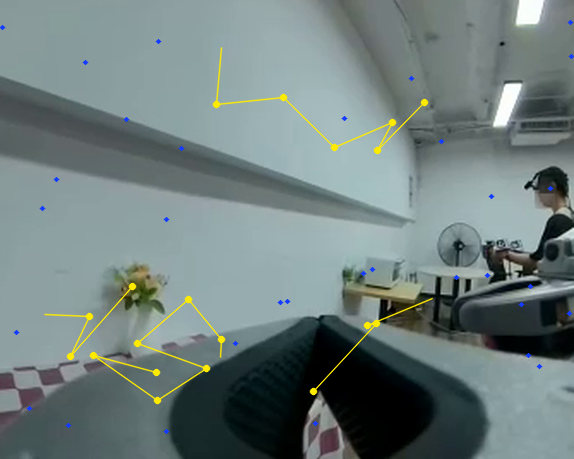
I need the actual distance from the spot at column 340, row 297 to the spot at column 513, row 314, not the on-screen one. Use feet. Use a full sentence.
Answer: In the real scene, the spot at column 340, row 297 and the spot at column 513, row 314 are separated by 7.0 feet, point to point.
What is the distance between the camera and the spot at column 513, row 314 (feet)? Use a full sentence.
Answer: Measured from the camera, the spot at column 513, row 314 is 0.5 feet away.
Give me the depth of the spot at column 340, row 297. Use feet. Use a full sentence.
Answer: The z-distance from the camera to the spot at column 340, row 297 is 7.2 feet.
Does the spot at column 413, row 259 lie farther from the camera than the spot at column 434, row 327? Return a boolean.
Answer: True
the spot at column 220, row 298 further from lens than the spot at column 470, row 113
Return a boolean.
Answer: False
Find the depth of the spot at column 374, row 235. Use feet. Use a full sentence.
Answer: The spot at column 374, row 235 sits 9.4 feet from the camera.
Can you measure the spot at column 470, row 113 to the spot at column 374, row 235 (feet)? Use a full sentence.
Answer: The spot at column 374, row 235 lies at a distance from the spot at column 470, row 113 of about 9.2 feet.
